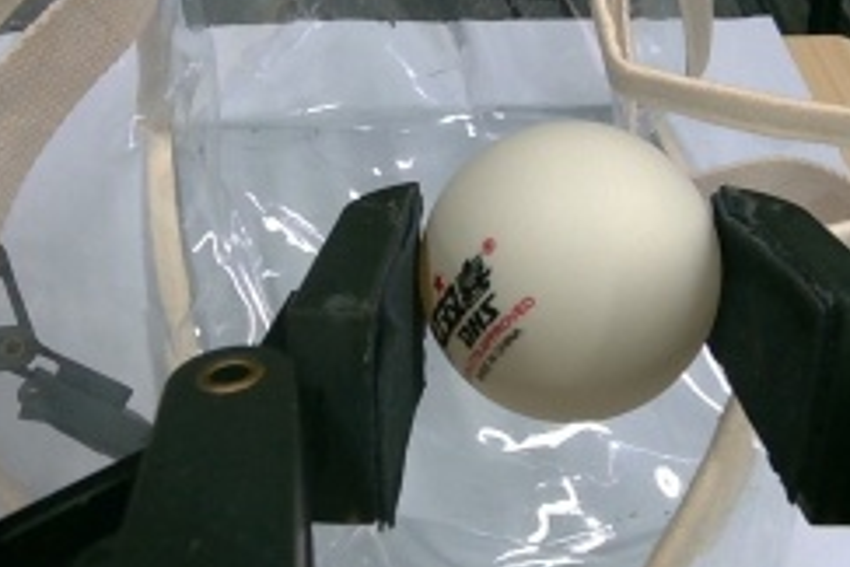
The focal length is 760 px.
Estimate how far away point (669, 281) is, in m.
0.085
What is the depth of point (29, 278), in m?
0.274
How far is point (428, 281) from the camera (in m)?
0.092
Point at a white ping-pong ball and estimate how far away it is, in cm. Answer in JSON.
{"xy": [571, 267], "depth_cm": 8.2}
